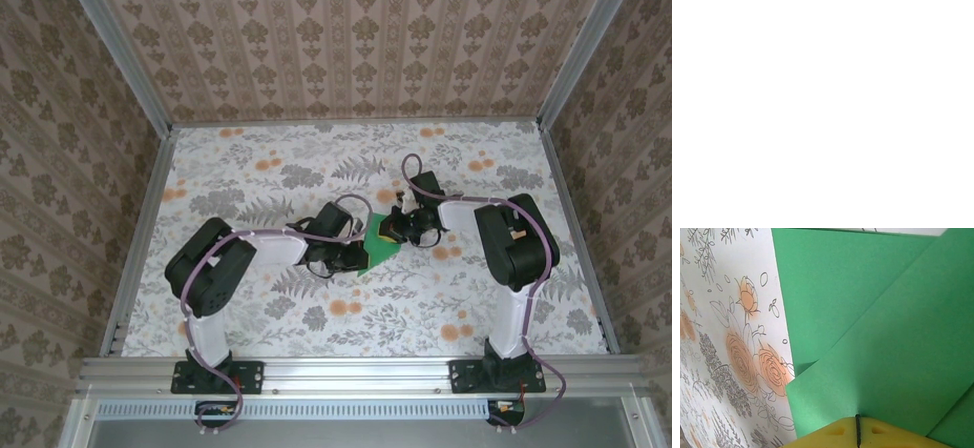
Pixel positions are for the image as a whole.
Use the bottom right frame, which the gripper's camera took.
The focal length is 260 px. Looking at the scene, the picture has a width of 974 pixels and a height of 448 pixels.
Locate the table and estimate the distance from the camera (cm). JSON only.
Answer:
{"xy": [700, 248], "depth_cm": 15.7}

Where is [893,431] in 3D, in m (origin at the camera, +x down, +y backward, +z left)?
(0.027, -0.077, -0.019)

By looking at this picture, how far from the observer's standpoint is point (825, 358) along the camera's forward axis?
93 mm

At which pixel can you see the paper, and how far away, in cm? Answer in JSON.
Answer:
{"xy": [929, 329], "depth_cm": 5.9}

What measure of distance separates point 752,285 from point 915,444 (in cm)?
9.4

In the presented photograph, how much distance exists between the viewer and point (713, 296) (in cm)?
16.8

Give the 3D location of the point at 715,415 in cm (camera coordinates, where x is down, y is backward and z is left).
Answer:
(8.2, -29.3, 11.6)

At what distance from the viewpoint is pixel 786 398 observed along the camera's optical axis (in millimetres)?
136

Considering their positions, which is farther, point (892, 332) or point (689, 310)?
point (689, 310)

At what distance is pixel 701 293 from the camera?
0.183m

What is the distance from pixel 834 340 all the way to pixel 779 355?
46 millimetres

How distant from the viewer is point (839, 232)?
0.070 meters

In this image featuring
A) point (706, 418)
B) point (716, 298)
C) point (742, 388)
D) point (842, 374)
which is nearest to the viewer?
point (842, 374)

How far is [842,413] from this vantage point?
3.79 inches

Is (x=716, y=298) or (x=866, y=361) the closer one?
(x=866, y=361)

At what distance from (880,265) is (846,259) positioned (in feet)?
0.038

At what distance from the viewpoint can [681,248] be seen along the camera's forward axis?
18.4 centimetres

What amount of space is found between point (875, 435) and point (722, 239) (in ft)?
0.370

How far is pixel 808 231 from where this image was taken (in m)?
0.078
